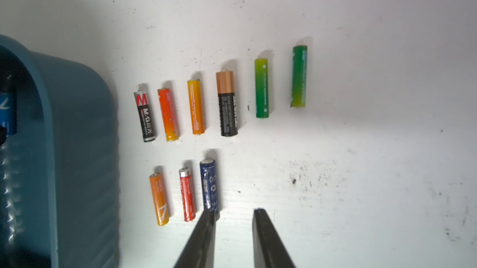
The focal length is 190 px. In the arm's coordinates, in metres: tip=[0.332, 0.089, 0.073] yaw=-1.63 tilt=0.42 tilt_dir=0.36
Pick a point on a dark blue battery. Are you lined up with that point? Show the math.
Dark blue battery: pixel (207, 164)
Spot straight below the gripper: (243, 169)
Gap right in the image ≈ -0.029 m
Gap up in the image ≈ 0.004 m
Image right, in the arm's axes = (cos(yaw), sin(yaw)) = (cos(-1.63), sin(-1.63)) = (-0.059, -0.998)
Image up, in the arm's axes = (-sin(yaw), cos(yaw)) = (0.998, -0.059)
Move = gap right × image right + gap up × image up = -0.029 × (-0.059, -0.998) + 0.004 × (0.998, -0.059) = (0.006, 0.029) m
New position = tip + move = (0.332, 0.089) + (0.006, 0.029) = (0.338, 0.118) m
Distance to move = √(0.006² + 0.029²) = 0.030 m
Lined up (within 0.02 m)? 0.030 ≥ 0.02, so no
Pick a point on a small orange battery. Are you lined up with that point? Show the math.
Small orange battery: pixel (156, 178)
Spot straight below the gripper: (243, 169)
Gap right in the image ≈ -0.076 m
Gap up in the image ≈ -0.012 m
Image right, in the arm's axes = (cos(yaw), sin(yaw)) = (cos(-1.63), sin(-1.63)) = (-0.059, -0.998)
Image up, in the arm's axes = (-sin(yaw), cos(yaw)) = (0.998, -0.059)
Move = gap right × image right + gap up × image up = -0.076 × (-0.059, -0.998) + (-0.012) × (0.998, -0.059) = (-0.007, 0.077) m
New position = tip + move = (0.332, 0.089) + (-0.007, 0.077) = (0.325, 0.166) m
Distance to move = √((-0.007)² + 0.077²) = 0.077 m
Lined up (within 0.02 m)? 0.077 ≥ 0.02, so no
